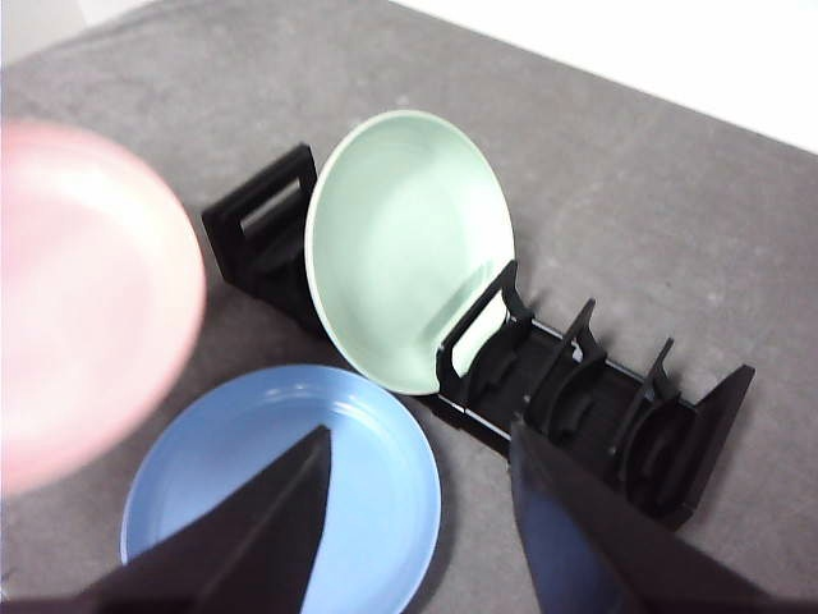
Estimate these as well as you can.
Is the green plate at (407, 237) or the pink plate at (104, 274) located farther from the gripper's fingertips?
Options: the green plate | the pink plate
the green plate
On which side of the gripper's jaws does the blue plate at (381, 525) appear in the photo, left or right?
Options: right | left
left
Which vertical direction in the image should the gripper move in to line up with the blue plate at (381, 525)?
Options: down | up
down
Quick check: if the gripper pushes 9 cm straight ahead, do the fingertips stop short of the blue plate at (381, 525)?
Options: No | Yes
Yes
